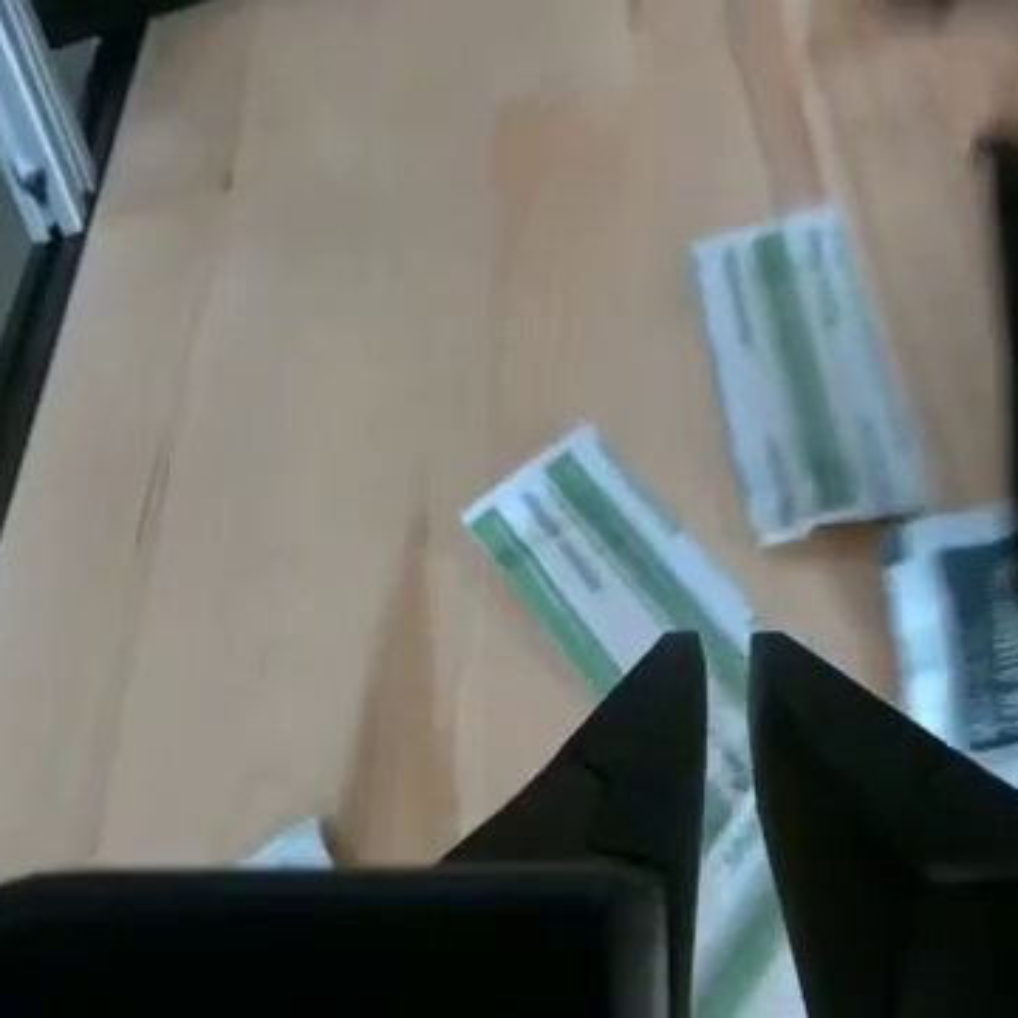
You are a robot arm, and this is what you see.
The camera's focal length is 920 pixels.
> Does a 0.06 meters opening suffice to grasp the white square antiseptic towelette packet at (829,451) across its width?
Yes
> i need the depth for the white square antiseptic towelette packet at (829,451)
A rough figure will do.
Roughly 0.19 meters from the viewpoint.
